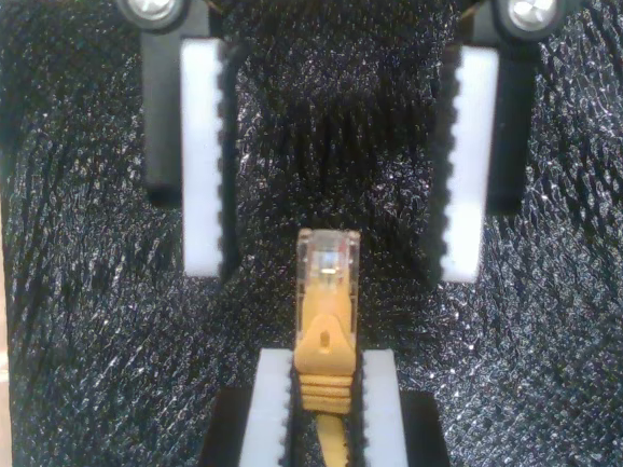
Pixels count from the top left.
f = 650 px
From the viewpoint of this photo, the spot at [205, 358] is 40.0 cm away.
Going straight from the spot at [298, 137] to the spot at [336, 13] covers 7.9 cm.
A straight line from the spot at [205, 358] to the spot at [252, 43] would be 19.4 cm long.
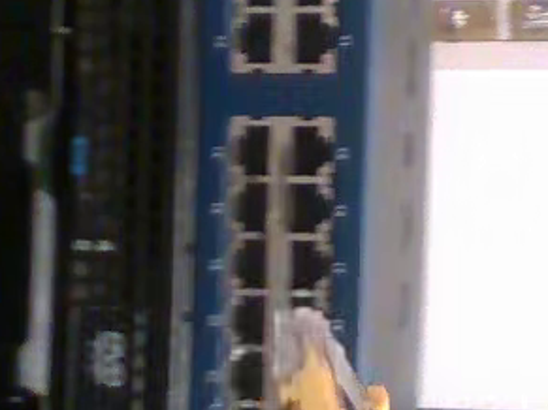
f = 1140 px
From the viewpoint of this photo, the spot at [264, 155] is 28.9 cm away.
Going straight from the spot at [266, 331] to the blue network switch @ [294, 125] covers 5.3 cm.
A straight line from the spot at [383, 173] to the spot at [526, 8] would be 309.7 cm long.
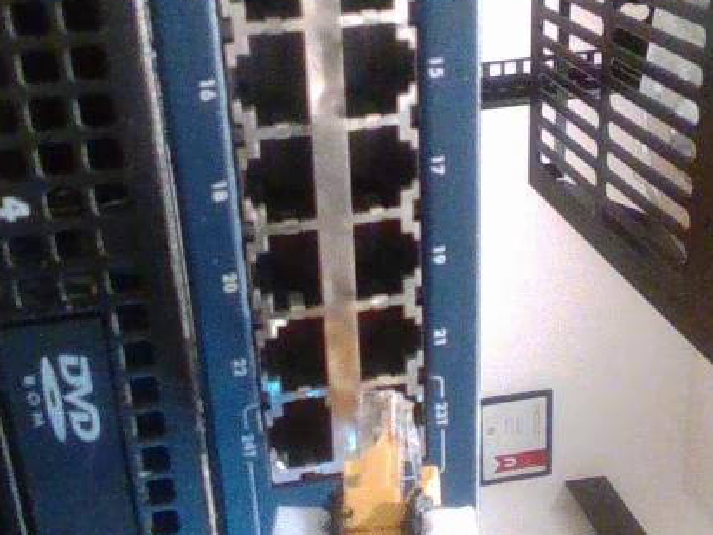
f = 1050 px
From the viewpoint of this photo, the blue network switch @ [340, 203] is 15.2 cm away.
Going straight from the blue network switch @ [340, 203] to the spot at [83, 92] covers 4.1 cm.
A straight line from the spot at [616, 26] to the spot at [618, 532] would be 388.5 cm long.
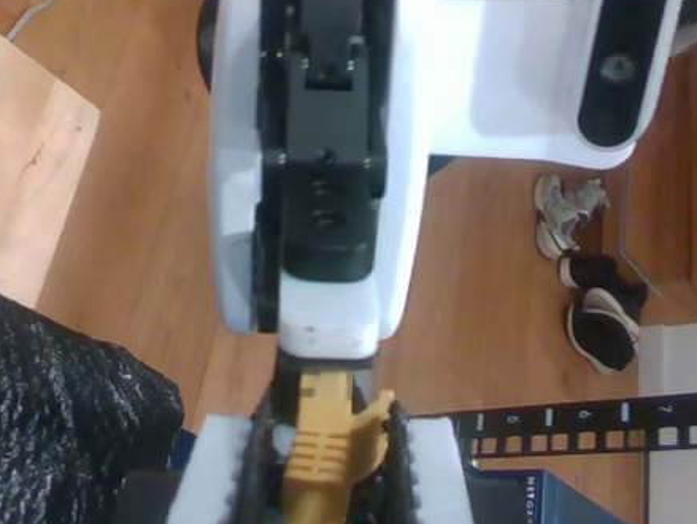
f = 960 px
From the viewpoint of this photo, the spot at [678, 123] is 369.5 cm away.
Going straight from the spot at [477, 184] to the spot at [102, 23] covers 138.3 cm.
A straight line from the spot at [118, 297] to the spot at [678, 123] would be 263.9 cm long.
